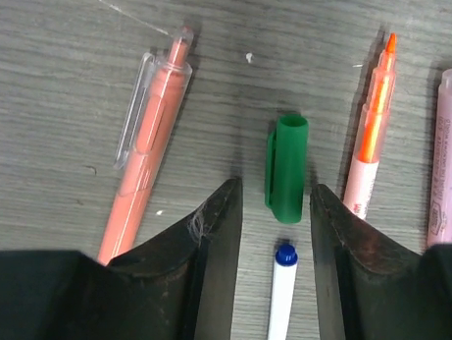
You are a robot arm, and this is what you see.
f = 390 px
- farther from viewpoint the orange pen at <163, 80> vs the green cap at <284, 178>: the green cap
